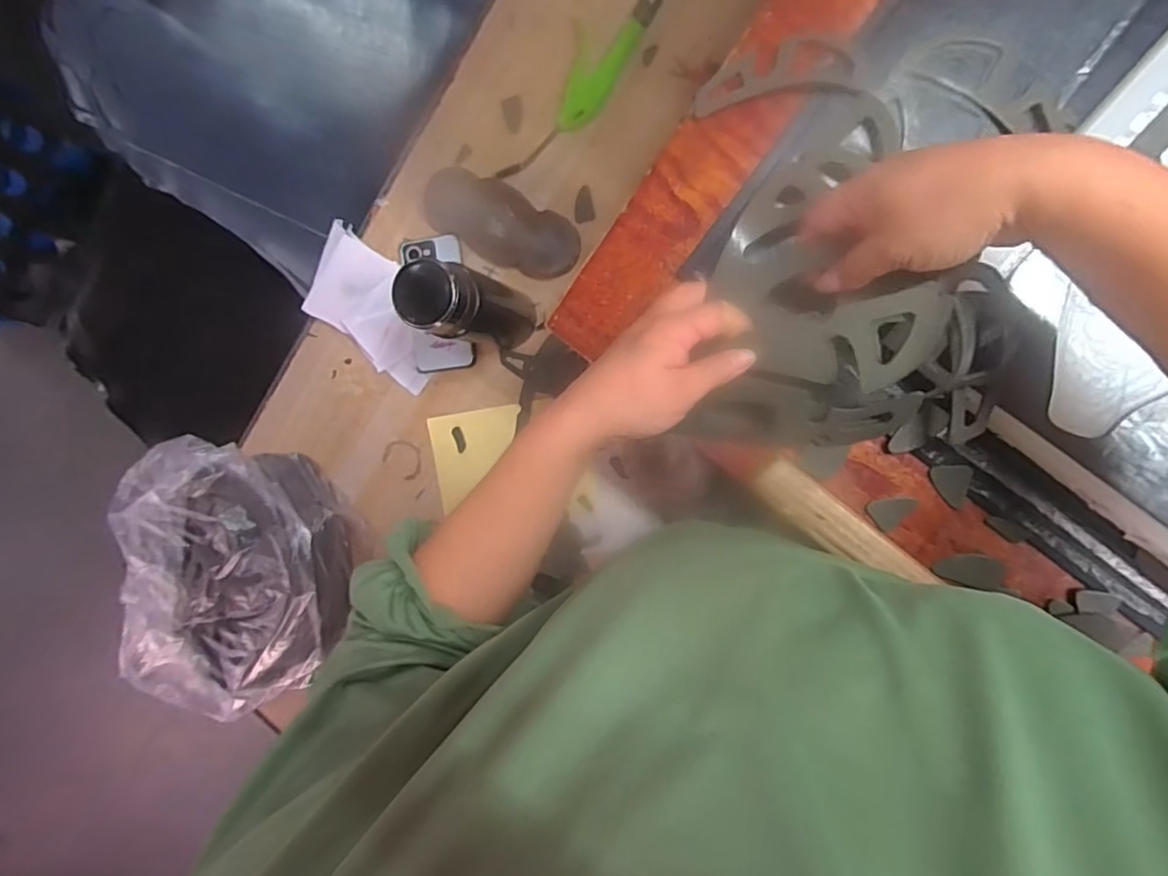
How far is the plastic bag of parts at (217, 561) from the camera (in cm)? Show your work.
Endpoints: (226, 445), (226, 722)
Physical span ≈ 36.4 cm
Span in the image = 722 − 445 = 277 px
Focal length ≈ 570 px
Depth = focal length × physical span / span in the image = 570 × 36.4 / 277 = 74.9 cm
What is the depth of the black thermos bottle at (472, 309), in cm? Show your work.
Endpoints: (391, 290), (536, 317)
Physical span ≈ 15.9 cm
Span in the image = √((536 − 391)² + (317 − 290)²) = 147 px
Depth = focal length × physical span / span in the image = 570 × 15.9 / 147 = 61.7 cm
